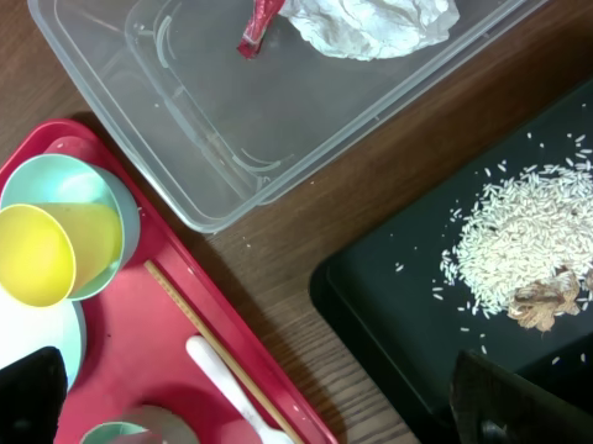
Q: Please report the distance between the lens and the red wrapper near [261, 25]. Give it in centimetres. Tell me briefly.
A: That's 28.4 centimetres.
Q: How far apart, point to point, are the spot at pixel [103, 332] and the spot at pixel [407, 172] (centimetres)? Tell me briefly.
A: They're about 30.8 centimetres apart.
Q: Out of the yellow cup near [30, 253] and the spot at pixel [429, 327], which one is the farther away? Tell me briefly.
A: The spot at pixel [429, 327] is the more distant one.
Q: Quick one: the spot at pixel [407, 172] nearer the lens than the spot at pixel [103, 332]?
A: Yes
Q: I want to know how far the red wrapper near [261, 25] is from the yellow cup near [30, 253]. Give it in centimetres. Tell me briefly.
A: roughly 23.7 centimetres
